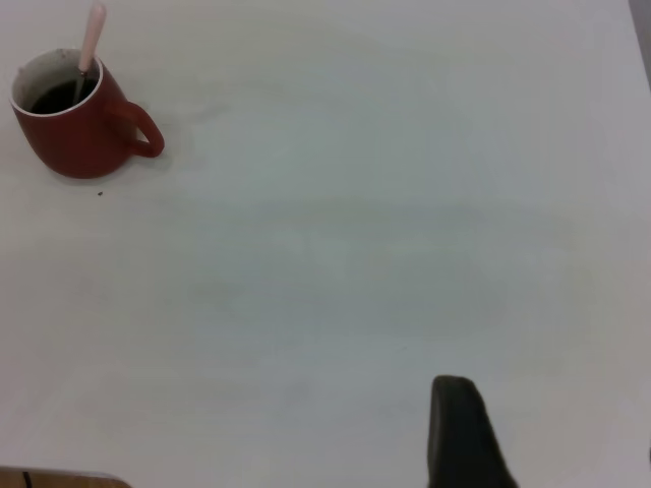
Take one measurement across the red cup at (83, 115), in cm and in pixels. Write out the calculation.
True span ≈ 9.7 cm
Edges: (38, 156), (117, 86)
Span in the image = √((117 - 38)² + (156 - 86)²) = 106 px
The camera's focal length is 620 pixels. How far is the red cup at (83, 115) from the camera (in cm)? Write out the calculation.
Distance from the camera = focal length · true span / span in the image = 620 · 9.7 / 106 = 56.7 cm
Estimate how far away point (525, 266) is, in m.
0.529
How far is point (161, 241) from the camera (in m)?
0.546
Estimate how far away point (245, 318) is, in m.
0.509
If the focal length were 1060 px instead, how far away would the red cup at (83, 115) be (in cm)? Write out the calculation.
Distance from the camera = focal length · true span / span in the image = 1060 · 9.7 / 106 = 97.0 cm
